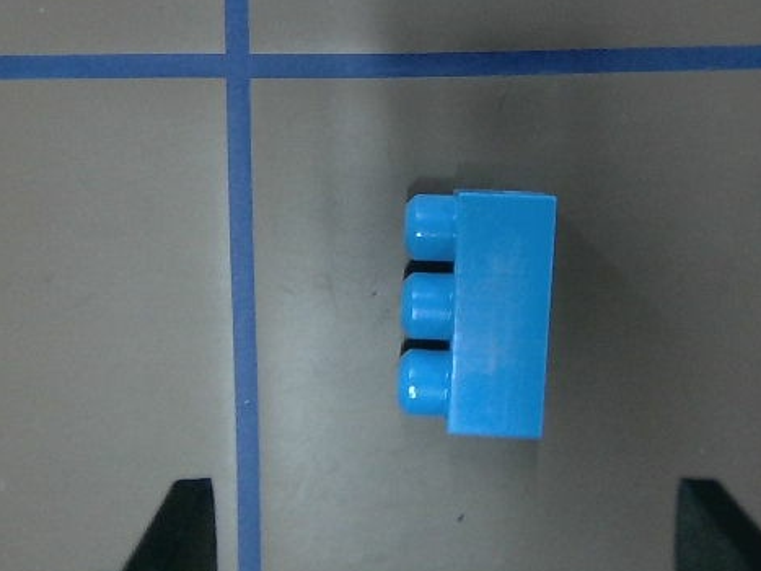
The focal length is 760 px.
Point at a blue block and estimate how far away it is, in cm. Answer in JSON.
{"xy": [488, 307], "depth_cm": 29.2}
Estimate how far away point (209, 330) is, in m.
0.326
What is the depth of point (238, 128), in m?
0.318
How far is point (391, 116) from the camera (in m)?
0.317
